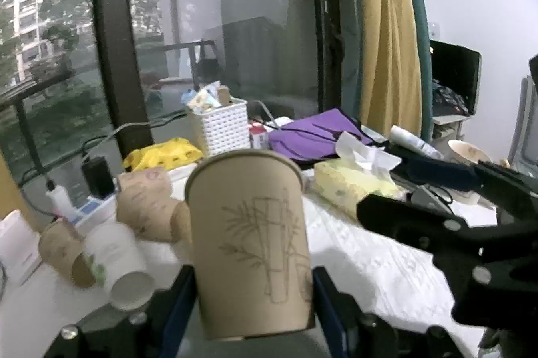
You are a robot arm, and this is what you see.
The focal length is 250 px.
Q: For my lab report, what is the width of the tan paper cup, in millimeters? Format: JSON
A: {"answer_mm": 53}
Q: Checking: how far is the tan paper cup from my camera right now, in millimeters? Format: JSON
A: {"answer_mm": 96}
